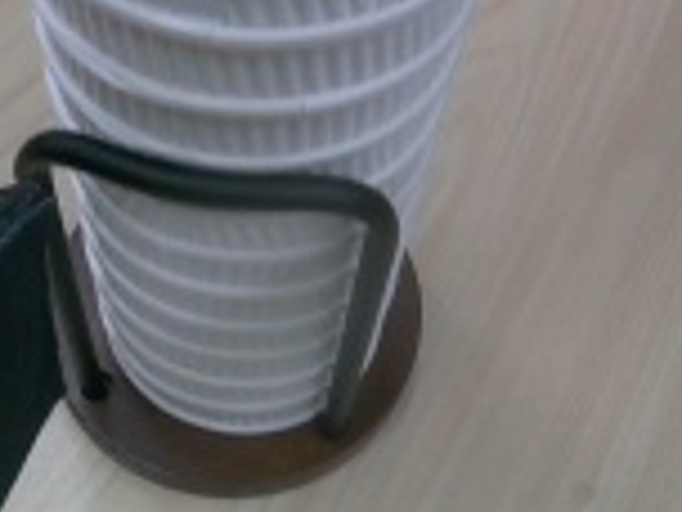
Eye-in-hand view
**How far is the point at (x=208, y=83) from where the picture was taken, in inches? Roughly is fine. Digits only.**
6

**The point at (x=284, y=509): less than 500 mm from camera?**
Yep.

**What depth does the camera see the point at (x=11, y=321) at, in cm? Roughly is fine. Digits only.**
9

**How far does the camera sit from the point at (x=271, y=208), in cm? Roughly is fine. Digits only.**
16

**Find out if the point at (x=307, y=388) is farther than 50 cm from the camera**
Nope.

